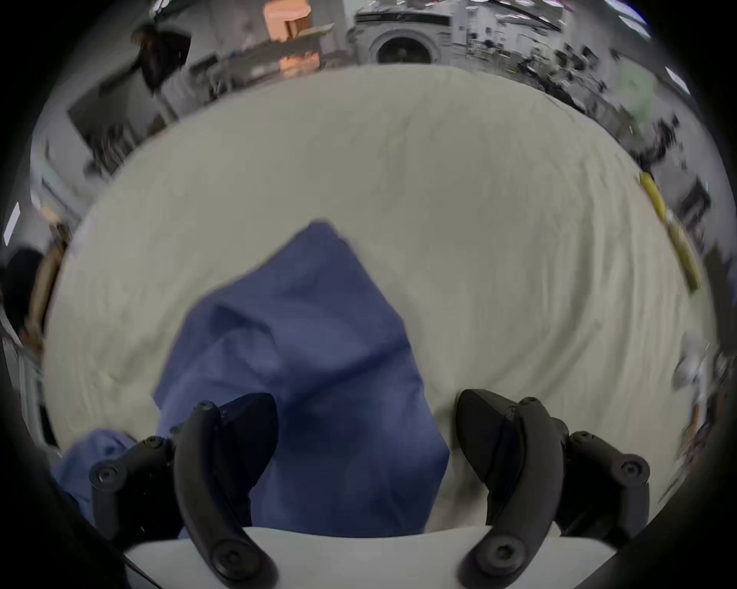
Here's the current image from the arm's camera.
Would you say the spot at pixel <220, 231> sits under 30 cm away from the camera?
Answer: Yes.
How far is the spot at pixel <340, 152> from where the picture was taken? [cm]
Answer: About 15.7 cm.
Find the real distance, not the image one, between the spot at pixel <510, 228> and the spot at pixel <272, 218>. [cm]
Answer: About 15.8 cm.
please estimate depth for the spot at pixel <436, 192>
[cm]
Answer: About 13.0 cm.
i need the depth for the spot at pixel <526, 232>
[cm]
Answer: About 11.4 cm.
